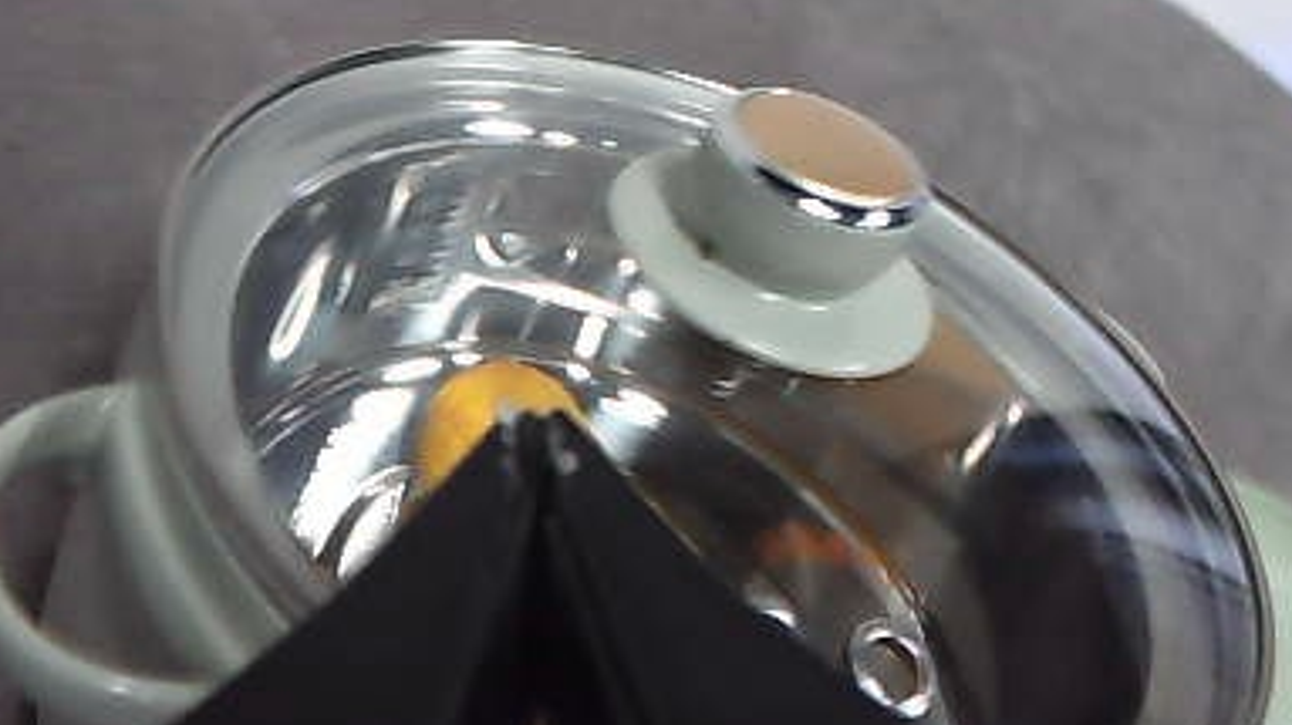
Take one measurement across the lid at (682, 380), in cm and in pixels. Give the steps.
Real span ~ 23.8 cm
Endpoints: (163, 272), (1230, 495)
Span in the image = sqrt((1230 - 163)**2 + (495 - 272)**2) = 1090 px
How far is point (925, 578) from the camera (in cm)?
39.4
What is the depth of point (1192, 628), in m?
0.323
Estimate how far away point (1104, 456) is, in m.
0.363
